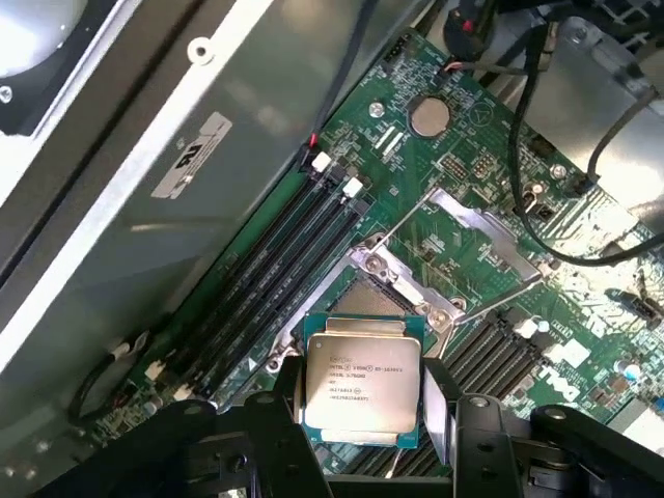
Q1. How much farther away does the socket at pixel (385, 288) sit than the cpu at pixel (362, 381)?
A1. 88 millimetres.

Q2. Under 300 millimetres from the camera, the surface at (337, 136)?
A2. Yes.

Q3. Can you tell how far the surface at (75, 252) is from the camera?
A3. 81 millimetres.

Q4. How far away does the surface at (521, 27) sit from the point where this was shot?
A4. 226 millimetres.

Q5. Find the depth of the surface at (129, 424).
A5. 254 millimetres.

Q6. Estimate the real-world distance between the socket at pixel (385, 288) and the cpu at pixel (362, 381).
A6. 93 millimetres.

